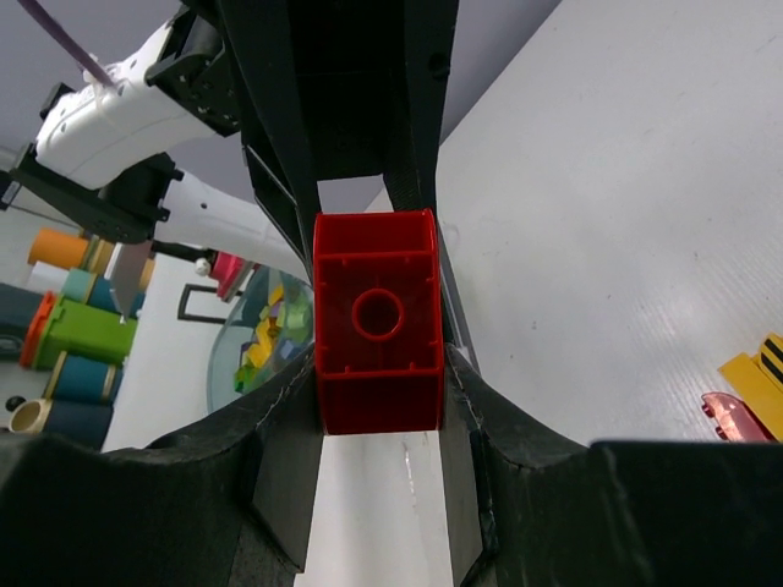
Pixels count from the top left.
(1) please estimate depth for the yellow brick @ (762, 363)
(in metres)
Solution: 0.288 metres
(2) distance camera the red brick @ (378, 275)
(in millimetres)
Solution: 122 millimetres
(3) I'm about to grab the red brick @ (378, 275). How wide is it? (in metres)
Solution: 0.032 metres
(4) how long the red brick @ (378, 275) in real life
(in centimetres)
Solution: 5.8 centimetres
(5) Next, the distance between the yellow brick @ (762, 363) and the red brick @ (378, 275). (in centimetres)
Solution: 28.4 centimetres
